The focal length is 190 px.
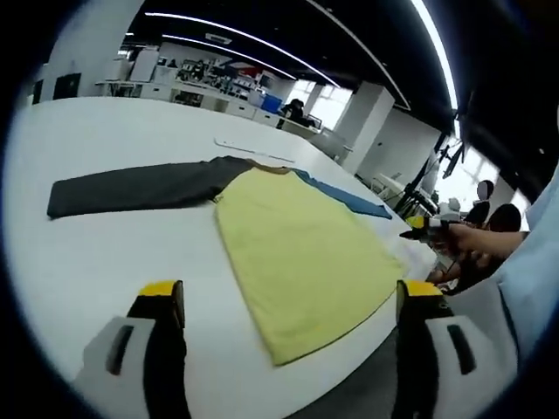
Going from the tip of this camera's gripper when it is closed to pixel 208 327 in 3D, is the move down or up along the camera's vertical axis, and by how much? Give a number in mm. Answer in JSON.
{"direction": "down", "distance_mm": 57}

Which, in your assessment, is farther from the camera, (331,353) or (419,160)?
(419,160)

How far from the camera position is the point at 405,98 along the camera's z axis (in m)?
3.315

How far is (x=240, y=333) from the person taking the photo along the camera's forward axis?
133 mm

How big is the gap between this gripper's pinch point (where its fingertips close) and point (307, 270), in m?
0.125

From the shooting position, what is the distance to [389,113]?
4.201 metres

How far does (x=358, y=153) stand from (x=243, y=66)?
16.311 feet

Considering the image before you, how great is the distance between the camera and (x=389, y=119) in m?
4.205

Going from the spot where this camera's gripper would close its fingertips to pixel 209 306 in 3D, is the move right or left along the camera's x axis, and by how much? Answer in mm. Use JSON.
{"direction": "left", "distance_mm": 72}

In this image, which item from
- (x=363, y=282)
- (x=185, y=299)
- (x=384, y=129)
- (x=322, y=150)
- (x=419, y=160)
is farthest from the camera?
(x=384, y=129)

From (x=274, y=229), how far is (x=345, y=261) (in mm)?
131

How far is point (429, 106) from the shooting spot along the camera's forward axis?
2897 mm

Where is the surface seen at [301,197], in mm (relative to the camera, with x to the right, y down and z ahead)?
(30, -17, 414)

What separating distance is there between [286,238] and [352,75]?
5.241 meters

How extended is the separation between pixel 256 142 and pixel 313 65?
5.230 meters

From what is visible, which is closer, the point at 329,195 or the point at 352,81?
the point at 329,195

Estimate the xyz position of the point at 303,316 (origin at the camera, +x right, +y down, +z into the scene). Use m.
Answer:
(0.016, 0.122, 0.175)

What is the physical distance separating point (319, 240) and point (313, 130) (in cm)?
287.4

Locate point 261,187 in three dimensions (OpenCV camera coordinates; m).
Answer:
(-0.055, -0.037, 0.373)

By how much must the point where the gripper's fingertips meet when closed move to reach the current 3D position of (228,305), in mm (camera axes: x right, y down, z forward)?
(-56, 46, 29)

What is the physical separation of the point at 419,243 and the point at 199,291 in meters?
0.724

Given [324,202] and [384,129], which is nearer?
[324,202]

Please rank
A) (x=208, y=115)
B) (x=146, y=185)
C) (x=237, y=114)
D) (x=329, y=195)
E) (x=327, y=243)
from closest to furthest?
(x=146, y=185)
(x=327, y=243)
(x=329, y=195)
(x=208, y=115)
(x=237, y=114)

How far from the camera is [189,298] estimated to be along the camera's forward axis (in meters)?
0.137

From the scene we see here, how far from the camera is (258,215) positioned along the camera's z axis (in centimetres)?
29.5

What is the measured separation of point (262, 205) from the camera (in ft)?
1.048

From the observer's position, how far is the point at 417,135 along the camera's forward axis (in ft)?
12.070
